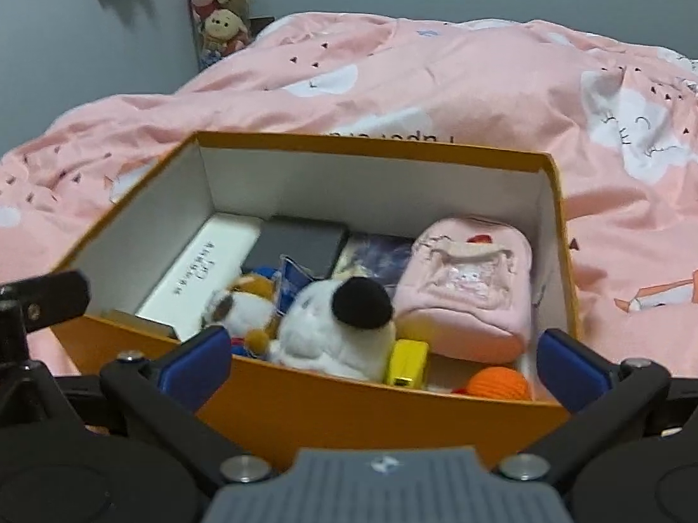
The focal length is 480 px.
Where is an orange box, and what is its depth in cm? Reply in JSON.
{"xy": [392, 187], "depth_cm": 38.0}
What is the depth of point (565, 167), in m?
0.454
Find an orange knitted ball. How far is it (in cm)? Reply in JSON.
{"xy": [494, 382], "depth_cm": 26.7}
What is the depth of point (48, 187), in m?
0.478
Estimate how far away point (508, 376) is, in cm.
27.0
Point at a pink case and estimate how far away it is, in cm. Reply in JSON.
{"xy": [462, 296], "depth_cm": 30.3}
